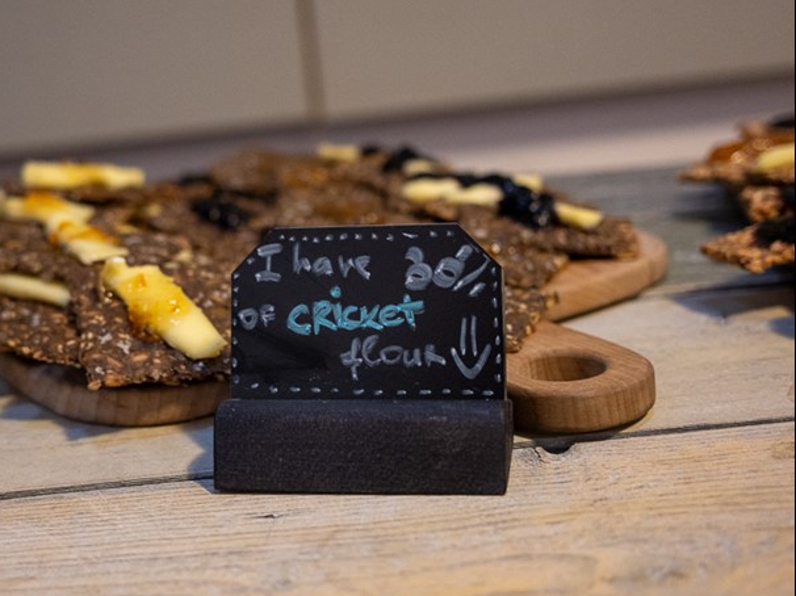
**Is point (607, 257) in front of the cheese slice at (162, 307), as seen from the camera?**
No

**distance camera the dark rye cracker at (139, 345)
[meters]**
Roughly 0.537 m.

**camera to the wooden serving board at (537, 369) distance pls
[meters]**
Roughly 0.534 m.

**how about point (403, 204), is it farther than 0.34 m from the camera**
Yes

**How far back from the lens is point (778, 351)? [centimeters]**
It's about 55.5 cm away.

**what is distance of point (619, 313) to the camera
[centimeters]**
The camera is 61.3 cm from point (619, 313).

